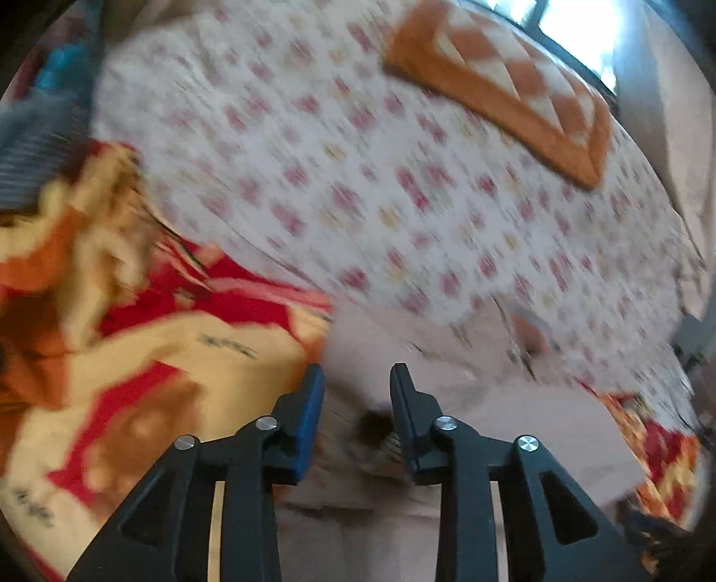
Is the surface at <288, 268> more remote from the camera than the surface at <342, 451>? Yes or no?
yes

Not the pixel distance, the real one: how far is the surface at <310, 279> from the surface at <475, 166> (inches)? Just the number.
10.2

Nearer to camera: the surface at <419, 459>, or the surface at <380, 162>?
surface at <419, 459>

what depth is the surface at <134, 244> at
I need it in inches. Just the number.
8.8

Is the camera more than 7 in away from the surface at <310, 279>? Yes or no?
yes

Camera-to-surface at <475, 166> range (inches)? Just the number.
12.2

